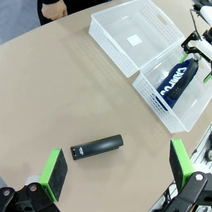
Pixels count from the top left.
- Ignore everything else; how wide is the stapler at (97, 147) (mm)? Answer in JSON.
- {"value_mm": 31}
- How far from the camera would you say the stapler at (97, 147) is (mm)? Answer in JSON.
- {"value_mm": 416}
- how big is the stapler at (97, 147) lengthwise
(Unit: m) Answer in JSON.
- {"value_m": 0.119}
